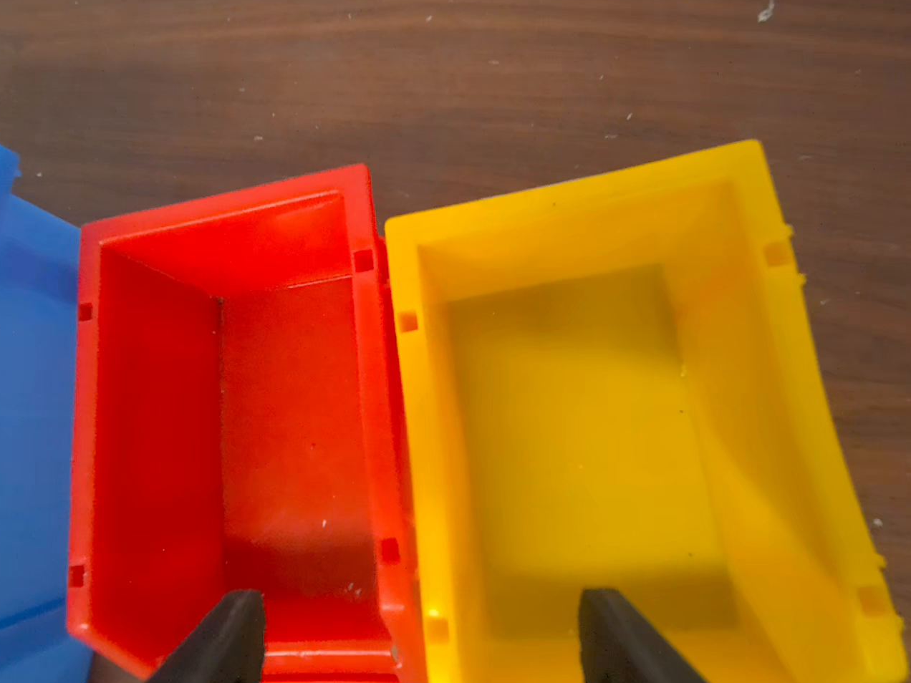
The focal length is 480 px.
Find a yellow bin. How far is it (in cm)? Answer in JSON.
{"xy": [624, 438], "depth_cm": 21.4}
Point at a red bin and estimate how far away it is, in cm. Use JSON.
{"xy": [243, 471], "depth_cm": 24.5}
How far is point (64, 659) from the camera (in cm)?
20.1
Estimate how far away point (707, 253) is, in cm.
17.6
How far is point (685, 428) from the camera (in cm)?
20.9
